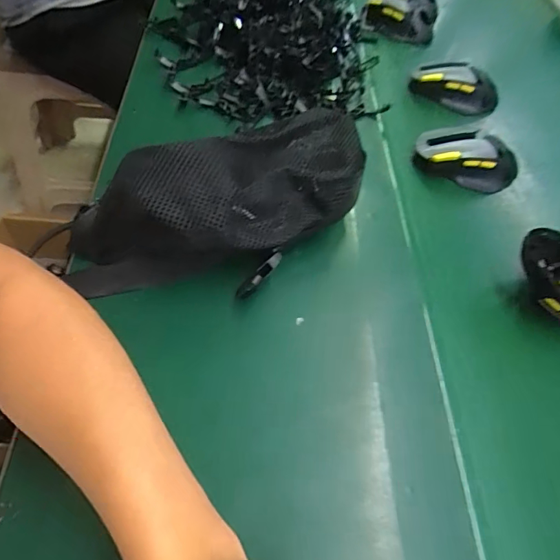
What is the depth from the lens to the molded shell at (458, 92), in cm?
56.4
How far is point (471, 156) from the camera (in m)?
0.46
